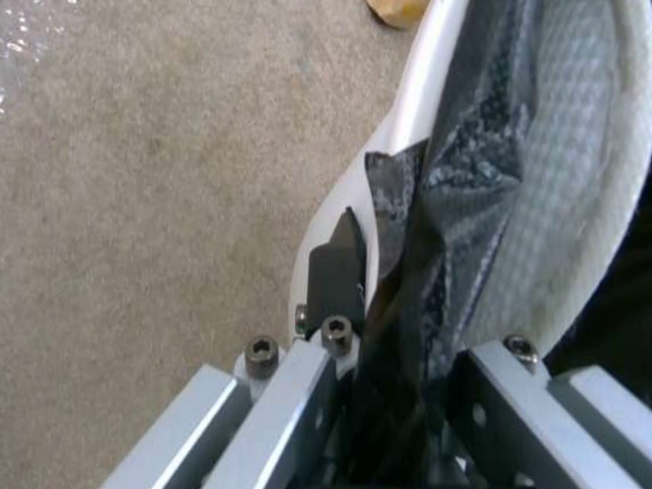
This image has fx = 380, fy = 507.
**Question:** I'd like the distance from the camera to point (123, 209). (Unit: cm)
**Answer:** 35.2 cm

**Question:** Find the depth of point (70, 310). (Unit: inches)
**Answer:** 12.2 in

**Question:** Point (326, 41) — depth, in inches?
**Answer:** 21.6 in

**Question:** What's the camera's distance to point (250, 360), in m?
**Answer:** 0.095 m

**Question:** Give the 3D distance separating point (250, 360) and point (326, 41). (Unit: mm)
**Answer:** 516 mm

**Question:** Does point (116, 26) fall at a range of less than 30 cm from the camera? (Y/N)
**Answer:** N

